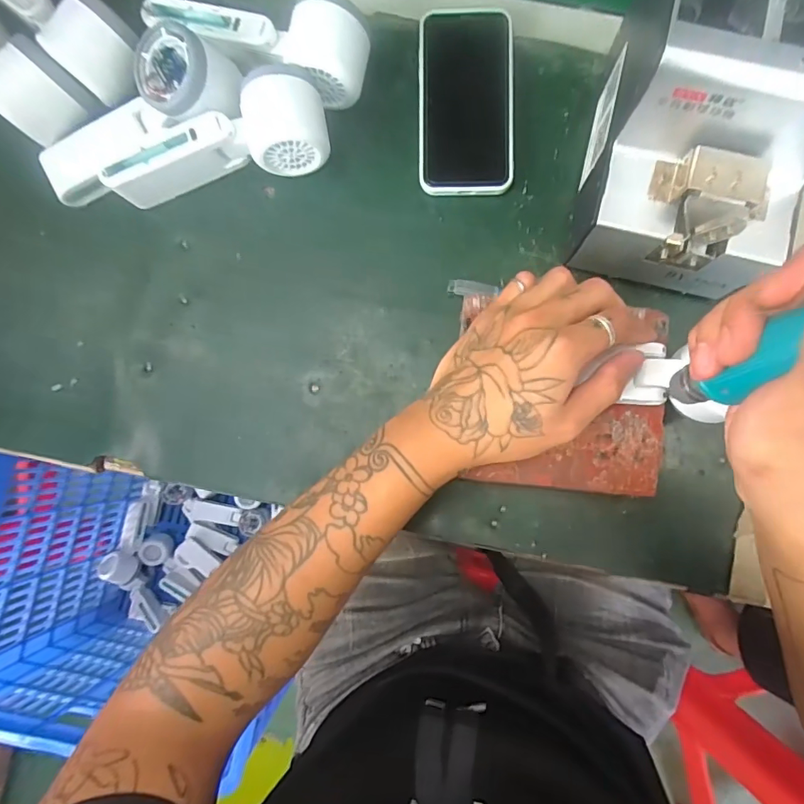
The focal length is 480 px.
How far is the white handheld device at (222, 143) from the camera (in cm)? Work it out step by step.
Edges: (99, 175), (328, 127)
True span across the view: about 17.7 cm
Apparent span = sqrt((328 - 99)^2 + (175 - 127)^2) = 234 px
Depth = focal length * true span / apparent span = 480 * 17.7 / 234 = 36.3 cm
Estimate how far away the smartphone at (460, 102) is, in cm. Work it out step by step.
Edges: (466, 9), (465, 195)
True span across the view: about 14.7 cm
Apparent span = sqrt((466 - 465)^2 + (195 - 9)^2) = 186 px
Depth = focal length * true span / apparent span = 480 * 14.7 / 186 = 37.9 cm
